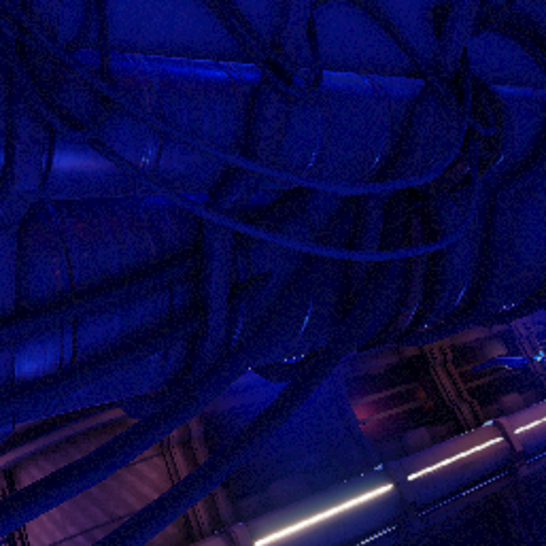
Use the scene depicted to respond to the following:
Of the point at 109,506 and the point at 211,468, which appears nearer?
the point at 211,468

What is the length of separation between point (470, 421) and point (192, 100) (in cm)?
1989

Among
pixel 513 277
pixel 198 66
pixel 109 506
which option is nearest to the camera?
pixel 198 66

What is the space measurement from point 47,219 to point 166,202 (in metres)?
0.96

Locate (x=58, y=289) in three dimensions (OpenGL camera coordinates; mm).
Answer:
(-1320, -100, -4006)

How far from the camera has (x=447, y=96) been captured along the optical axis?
461 cm

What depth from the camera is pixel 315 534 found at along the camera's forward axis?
52.6 feet

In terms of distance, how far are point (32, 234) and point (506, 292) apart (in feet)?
17.6

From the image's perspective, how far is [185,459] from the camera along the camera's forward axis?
15.9 meters

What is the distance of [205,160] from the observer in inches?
159

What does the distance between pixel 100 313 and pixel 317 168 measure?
5.88ft

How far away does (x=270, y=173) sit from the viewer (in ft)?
10.3

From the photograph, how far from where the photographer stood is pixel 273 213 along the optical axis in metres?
5.17

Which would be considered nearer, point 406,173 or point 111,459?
point 111,459

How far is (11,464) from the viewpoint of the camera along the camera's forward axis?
15664 millimetres

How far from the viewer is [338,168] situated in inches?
194

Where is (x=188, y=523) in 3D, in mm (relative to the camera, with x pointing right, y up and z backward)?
(-1985, -5519, -15321)

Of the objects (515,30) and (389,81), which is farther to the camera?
(515,30)

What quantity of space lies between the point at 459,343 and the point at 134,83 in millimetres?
22047

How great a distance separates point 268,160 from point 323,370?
1500mm

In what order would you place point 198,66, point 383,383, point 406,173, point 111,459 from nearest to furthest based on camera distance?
point 111,459 < point 198,66 < point 406,173 < point 383,383

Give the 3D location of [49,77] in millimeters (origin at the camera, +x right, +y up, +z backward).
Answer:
(-1037, 906, -2976)

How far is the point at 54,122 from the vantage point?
2.69 m
